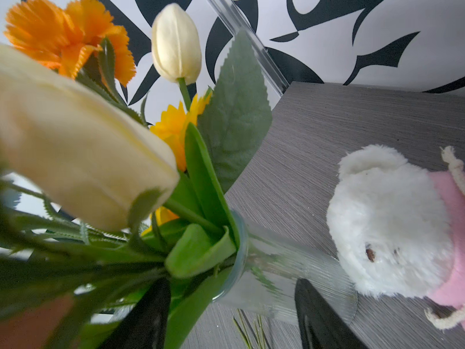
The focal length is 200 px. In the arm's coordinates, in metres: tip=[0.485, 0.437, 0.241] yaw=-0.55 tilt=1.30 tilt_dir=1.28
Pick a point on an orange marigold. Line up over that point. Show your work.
Orange marigold: at (57, 35)
Going straight down, the gripper lands at: (372, 332)
Gap right in the picture: about -0.035 m
Gap up in the picture: about 0.110 m
Picture right, in the arm's axes = (cos(yaw), sin(yaw)) = (cos(-0.55), sin(-0.55)) = (0.853, -0.523)
Picture up, in the arm's axes = (-sin(yaw), cos(yaw)) = (0.523, 0.853)
Move = gap right * picture right + gap up * picture up = -0.035 * (0.853, -0.523) + 0.110 * (0.523, 0.853) = (0.028, 0.112) m
New position = tip + move = (0.485, 0.437) + (0.028, 0.112) = (0.513, 0.549) m
Distance to move = sqrt(0.028^2 + 0.112^2) = 0.115 m
Lined up before moving (within 0.02 m)? 0.115 >= 0.02, so no
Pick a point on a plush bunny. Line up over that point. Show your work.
Plush bunny: at (429, 233)
Going straight down, the gripper lands at: (372, 332)
Gap right in the picture: about 0.083 m
Gap up in the picture: about 0.042 m
Picture right, in the arm's axes = (cos(yaw), sin(yaw)) = (cos(-0.55), sin(-0.55)) = (0.853, -0.523)
Picture up, in the arm's axes = (-sin(yaw), cos(yaw)) = (0.523, 0.853)
Move = gap right * picture right + gap up * picture up = 0.083 * (0.853, -0.523) + 0.042 * (0.523, 0.853) = (0.093, -0.008) m
New position = tip + move = (0.485, 0.437) + (0.093, -0.008) = (0.578, 0.429) m
Distance to move = sqrt(0.093^2 + (-0.008)^2) = 0.093 m
Lined up before moving (within 0.02 m)? 0.093 >= 0.02, so no
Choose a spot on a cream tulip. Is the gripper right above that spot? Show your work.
Cream tulip: at (175, 40)
Going straight down, the gripper lands at: (372, 332)
Gap right in the picture: about 0.015 m, after correcting for the viewing angle (in raw pixels, the point is left of the landing spot)
Gap up in the picture: about 0.114 m
Picture right, in the arm's axes = (cos(yaw), sin(yaw)) = (cos(-0.55), sin(-0.55)) = (0.853, -0.523)
Picture up, in the arm's axes = (-sin(yaw), cos(yaw)) = (0.523, 0.853)
Move = gap right * picture right + gap up * picture up = 0.015 * (0.853, -0.523) + 0.114 * (0.523, 0.853) = (0.072, 0.089) m
New position = tip + move = (0.485, 0.437) + (0.072, 0.089) = (0.557, 0.526) m
Distance to move = sqrt(0.072^2 + 0.089^2) = 0.114 m
Lined up (within 0.02 m)? 0.114 >= 0.02, so no
